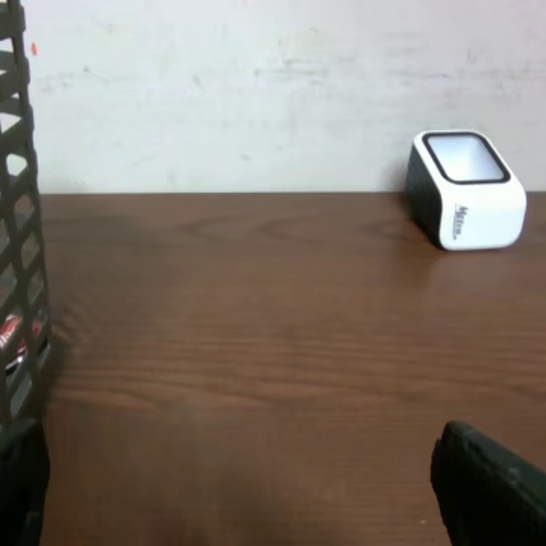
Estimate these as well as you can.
tool tip to the small white box at <469, 188>	44.2 centimeters
